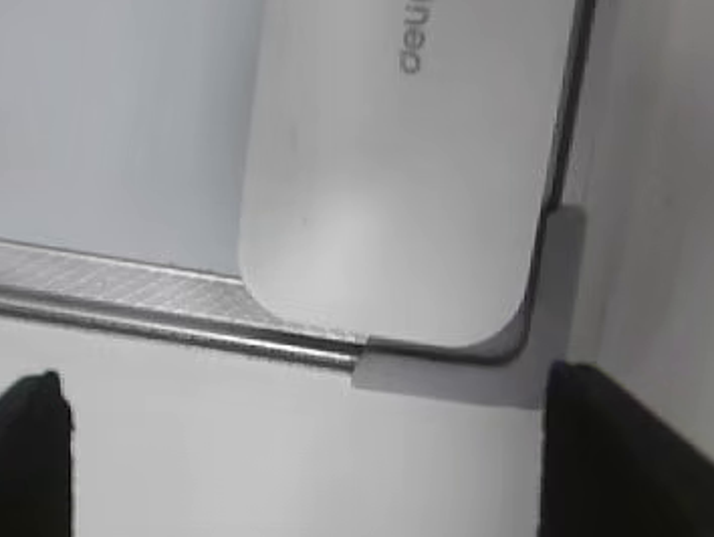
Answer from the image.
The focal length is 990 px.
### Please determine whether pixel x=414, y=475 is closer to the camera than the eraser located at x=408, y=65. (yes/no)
no

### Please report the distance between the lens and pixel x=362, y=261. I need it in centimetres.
20.5

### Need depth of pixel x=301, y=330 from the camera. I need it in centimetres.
23.4

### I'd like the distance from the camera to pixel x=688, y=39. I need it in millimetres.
228

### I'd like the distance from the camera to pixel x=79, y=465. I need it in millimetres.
247

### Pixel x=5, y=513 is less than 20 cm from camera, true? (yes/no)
yes

